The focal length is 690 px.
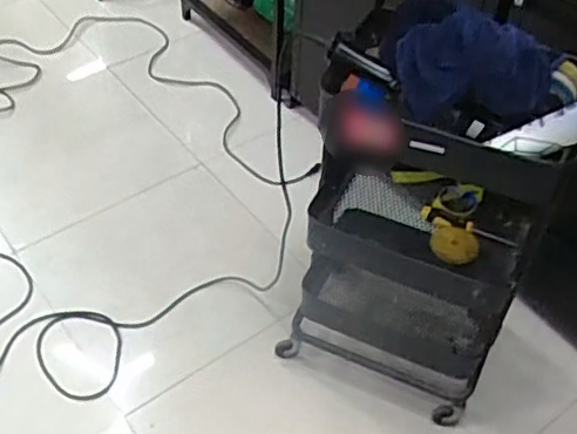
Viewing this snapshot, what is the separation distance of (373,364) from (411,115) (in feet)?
2.061

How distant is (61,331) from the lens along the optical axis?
67.38 inches

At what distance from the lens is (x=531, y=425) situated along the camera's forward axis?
4.993 ft

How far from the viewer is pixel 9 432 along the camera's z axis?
5.027 ft

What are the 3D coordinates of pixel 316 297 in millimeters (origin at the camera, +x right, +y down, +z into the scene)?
(62, 181, 1545)

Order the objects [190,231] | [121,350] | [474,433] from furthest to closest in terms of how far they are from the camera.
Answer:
[190,231]
[121,350]
[474,433]

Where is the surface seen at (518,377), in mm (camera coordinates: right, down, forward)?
(552, 383, 1632)

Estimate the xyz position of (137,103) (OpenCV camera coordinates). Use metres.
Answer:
(-0.508, -0.381, 2.337)

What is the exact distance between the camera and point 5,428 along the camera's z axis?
5.048 ft

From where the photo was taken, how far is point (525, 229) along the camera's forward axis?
1.429 m

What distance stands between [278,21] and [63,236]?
1060mm

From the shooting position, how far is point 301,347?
1.659 m

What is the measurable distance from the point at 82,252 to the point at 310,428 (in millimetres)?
758

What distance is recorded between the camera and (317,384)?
1.627 m

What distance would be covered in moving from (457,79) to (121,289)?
1.065m

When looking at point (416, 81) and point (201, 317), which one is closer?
point (416, 81)

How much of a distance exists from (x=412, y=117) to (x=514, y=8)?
43.1 centimetres

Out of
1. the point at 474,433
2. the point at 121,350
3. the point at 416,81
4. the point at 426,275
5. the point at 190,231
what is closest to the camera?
the point at 416,81

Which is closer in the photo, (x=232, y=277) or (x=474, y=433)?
(x=474, y=433)

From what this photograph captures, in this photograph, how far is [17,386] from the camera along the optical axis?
63.79 inches

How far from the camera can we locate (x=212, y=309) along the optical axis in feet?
5.809

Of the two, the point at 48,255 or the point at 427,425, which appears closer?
the point at 427,425

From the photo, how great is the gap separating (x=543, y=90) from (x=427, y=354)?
2.165 ft
